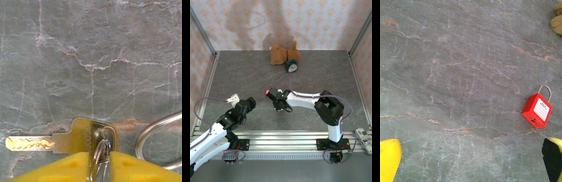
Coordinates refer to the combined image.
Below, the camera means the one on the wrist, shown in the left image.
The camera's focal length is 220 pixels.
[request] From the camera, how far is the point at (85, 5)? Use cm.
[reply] 9.7 centimeters
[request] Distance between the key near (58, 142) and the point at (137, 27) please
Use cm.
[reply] 6.5 centimeters
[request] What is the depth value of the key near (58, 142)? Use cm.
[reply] 10.7 centimeters
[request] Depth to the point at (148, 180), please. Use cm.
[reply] 7.2 centimeters
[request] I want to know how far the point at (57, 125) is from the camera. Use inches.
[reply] 4.2 inches
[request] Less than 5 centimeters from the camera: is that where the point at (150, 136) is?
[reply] no
